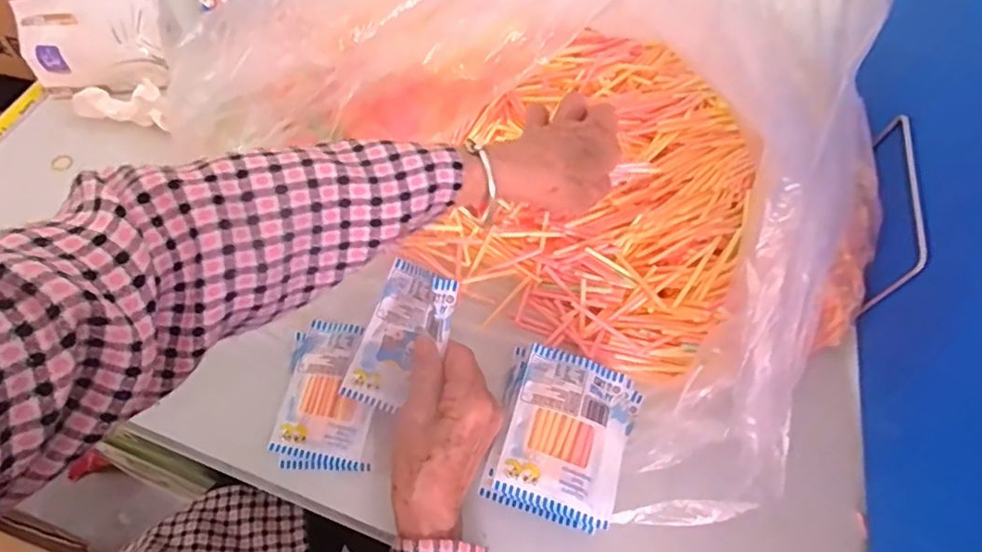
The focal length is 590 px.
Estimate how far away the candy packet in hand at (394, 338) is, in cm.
40.1
